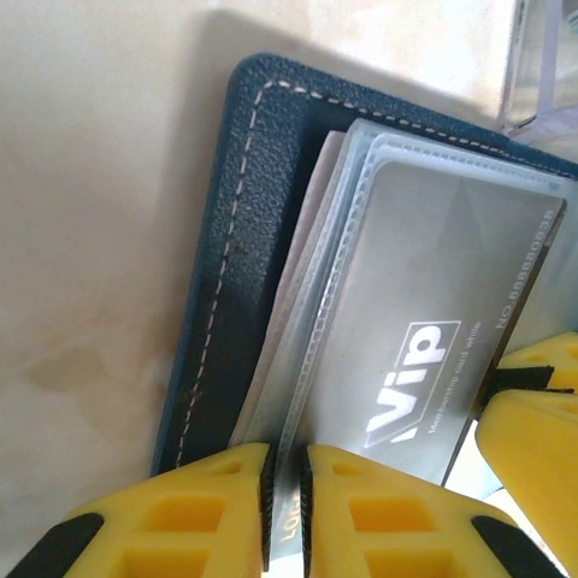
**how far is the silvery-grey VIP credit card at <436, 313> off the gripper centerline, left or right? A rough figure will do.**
right by 3 cm

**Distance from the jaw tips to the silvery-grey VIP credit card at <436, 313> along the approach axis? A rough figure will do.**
1 cm

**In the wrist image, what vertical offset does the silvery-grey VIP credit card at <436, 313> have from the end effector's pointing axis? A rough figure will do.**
up by 3 cm

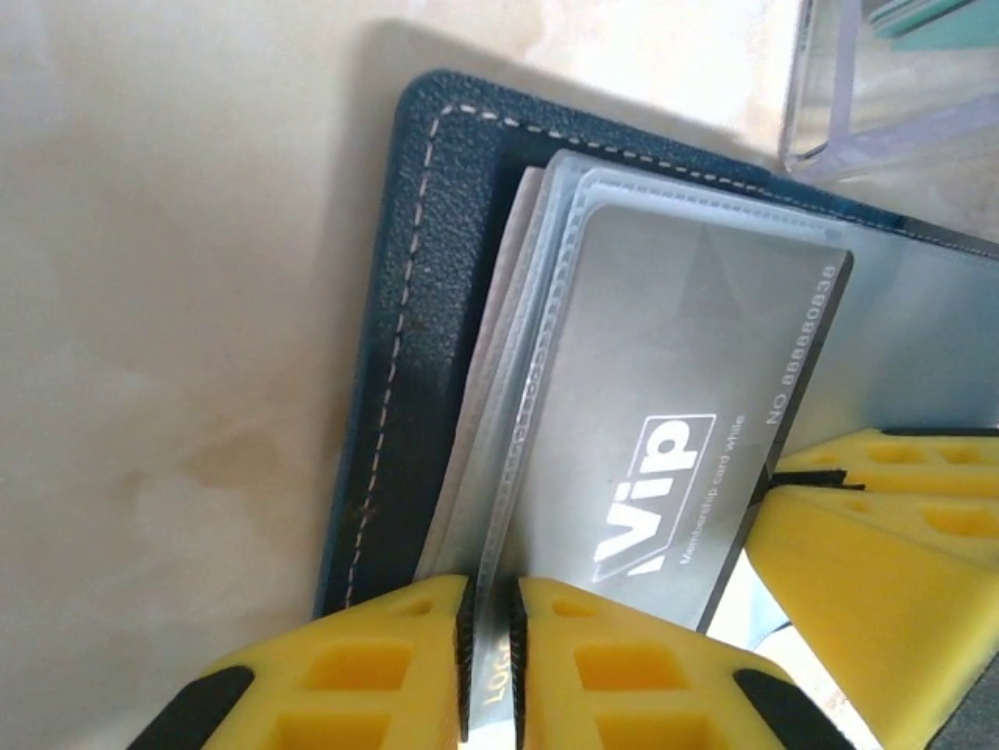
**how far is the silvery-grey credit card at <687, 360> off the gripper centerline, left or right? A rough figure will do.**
right by 3 cm

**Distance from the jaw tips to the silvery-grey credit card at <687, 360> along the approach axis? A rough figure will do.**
1 cm

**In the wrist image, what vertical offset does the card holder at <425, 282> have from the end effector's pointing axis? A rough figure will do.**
up by 5 cm

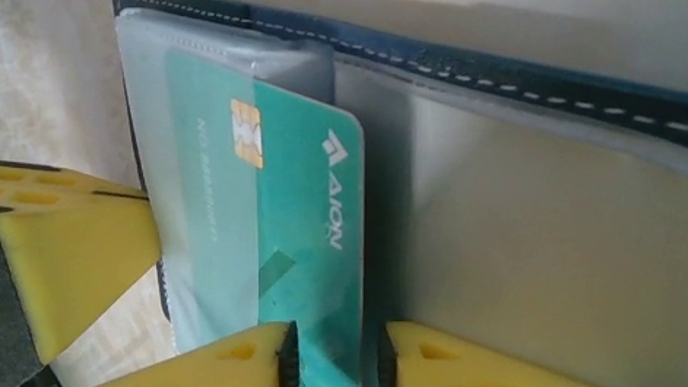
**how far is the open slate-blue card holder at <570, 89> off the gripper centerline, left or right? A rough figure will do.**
right by 3 cm

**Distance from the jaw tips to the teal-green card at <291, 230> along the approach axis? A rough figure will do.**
1 cm

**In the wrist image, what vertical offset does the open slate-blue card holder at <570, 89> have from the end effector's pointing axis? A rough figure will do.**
up by 5 cm

